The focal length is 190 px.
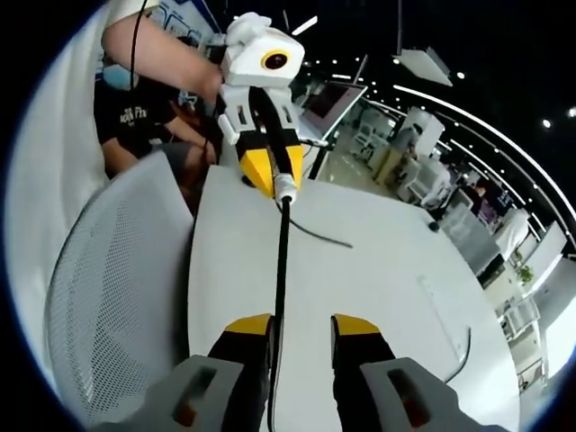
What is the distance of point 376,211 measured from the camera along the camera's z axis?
68.3 centimetres

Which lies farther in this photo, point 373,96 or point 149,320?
point 373,96

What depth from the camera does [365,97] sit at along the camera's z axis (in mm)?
4397

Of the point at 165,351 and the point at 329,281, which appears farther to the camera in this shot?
the point at 329,281

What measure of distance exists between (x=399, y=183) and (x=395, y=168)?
0.29 meters

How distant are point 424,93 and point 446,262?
497.4 centimetres

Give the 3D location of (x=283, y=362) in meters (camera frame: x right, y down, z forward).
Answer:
(-0.015, 0.197, 0.217)

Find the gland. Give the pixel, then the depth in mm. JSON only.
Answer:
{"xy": [286, 189], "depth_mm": 162}

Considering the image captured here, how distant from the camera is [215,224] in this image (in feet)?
1.22

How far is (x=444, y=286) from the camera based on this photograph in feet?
1.57

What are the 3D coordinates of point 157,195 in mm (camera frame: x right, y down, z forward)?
(-218, -43, 242)

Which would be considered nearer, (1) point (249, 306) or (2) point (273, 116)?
(2) point (273, 116)

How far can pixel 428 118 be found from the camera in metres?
3.84

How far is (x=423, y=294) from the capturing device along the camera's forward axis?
41.6 cm

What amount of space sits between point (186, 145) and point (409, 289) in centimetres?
111.9

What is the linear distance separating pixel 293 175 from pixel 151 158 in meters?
0.23

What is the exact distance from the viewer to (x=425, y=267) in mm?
521

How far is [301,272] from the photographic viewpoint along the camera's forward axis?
0.36 m

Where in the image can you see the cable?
(280, 271)
